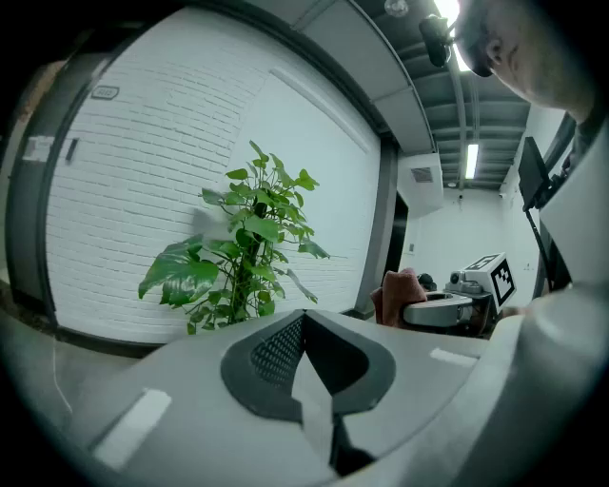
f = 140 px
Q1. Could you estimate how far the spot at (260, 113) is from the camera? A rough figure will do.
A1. Approximately 90 centimetres.

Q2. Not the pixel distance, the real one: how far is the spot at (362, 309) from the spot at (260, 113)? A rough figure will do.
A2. Approximately 274 centimetres.

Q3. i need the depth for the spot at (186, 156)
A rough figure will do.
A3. Approximately 68 centimetres.

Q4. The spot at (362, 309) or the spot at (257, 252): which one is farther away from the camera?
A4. The spot at (362, 309).

